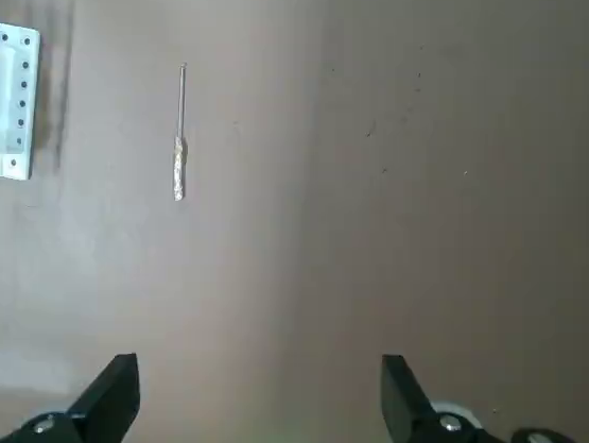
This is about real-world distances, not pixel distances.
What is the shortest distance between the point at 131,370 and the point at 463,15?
23.24 inches

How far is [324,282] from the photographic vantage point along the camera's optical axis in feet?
2.01

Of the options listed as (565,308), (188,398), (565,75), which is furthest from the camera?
(188,398)

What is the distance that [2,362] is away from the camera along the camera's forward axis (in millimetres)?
660

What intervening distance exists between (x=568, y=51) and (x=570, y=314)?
0.37 meters

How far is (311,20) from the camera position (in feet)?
1.82

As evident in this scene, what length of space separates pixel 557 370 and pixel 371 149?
1.408 ft

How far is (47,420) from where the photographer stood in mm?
97

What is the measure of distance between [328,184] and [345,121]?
0.09 meters

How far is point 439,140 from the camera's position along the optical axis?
22.54 inches

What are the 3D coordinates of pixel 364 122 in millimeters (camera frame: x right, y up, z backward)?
(98, 138, -574)

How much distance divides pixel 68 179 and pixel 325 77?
408mm

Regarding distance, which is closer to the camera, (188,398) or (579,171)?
(579,171)

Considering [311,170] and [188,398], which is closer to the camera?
[311,170]

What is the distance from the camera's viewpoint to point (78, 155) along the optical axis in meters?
0.60

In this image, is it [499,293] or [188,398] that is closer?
[499,293]

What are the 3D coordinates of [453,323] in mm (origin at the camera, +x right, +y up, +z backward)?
(235, -151, -613)

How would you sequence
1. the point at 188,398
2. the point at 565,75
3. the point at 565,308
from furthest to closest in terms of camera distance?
the point at 188,398 > the point at 565,308 > the point at 565,75

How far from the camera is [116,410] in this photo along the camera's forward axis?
0.12m

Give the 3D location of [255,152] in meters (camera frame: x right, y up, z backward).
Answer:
(-0.056, 0.099, -0.588)

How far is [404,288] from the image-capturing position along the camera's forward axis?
60.8 centimetres

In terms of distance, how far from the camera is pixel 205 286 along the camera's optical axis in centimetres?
62.3

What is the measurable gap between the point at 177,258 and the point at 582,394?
2.088 ft
